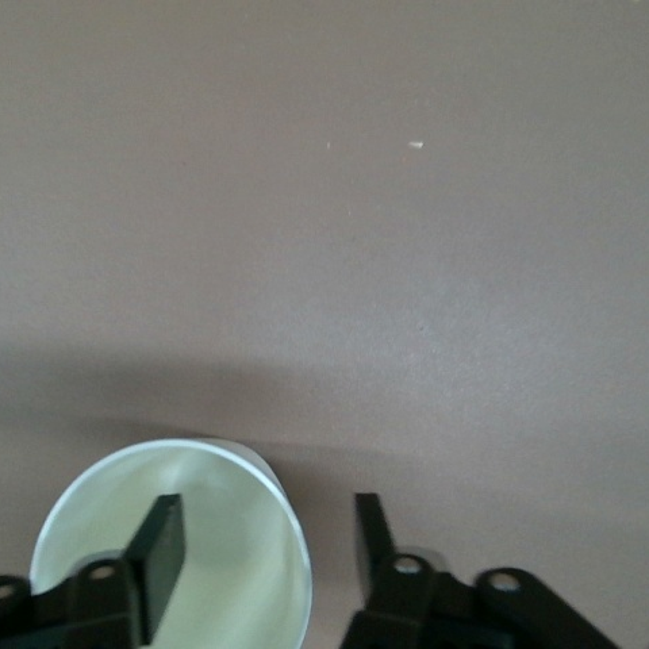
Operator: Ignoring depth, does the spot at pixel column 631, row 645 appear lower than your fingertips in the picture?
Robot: Yes.
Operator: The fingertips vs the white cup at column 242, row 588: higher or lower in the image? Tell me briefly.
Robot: In the image, the fingertips appear higher than the white cup at column 242, row 588.
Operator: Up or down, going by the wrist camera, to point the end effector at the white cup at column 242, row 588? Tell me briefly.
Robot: Down, toward the white cup at column 242, row 588.
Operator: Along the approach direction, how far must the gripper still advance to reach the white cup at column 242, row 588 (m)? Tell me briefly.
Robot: About 0.038 m.
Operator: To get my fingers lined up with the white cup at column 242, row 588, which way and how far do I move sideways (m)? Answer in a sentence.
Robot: That's 0.012 m to the left.
